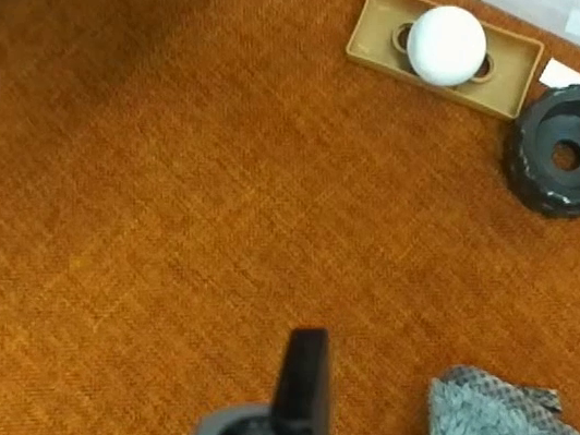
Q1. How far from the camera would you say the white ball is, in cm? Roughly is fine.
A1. 36 cm

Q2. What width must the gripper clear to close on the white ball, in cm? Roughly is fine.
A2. 4 cm

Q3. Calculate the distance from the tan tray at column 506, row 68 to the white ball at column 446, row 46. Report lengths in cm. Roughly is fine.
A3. 4 cm

